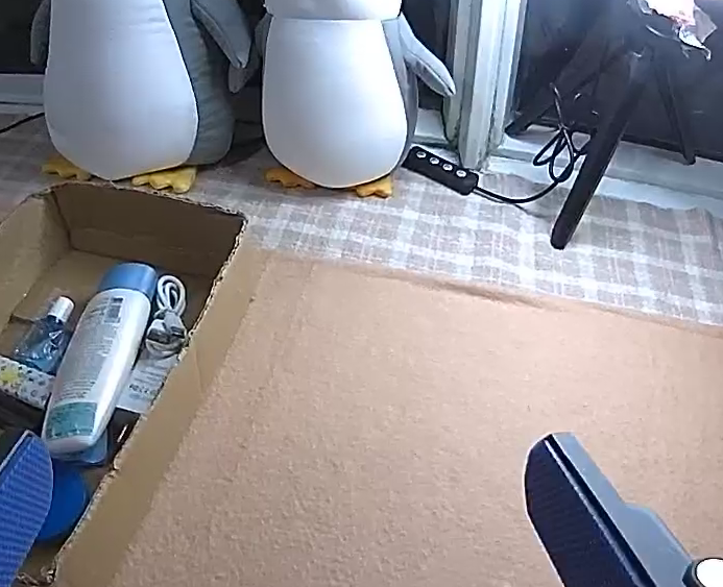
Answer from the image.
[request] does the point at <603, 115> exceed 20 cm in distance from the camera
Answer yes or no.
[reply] Yes
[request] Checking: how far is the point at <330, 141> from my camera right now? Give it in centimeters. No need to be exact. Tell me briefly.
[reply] Close to 48 cm.
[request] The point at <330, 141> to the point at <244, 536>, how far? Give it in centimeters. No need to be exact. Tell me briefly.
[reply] Roughly 30 cm in a straight line.
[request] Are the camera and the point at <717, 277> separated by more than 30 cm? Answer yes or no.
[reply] Yes
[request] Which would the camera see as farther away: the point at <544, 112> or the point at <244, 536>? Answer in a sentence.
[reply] The farther one is the point at <544, 112>.
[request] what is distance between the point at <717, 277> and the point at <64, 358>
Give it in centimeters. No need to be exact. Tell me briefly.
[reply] About 49 cm apart.
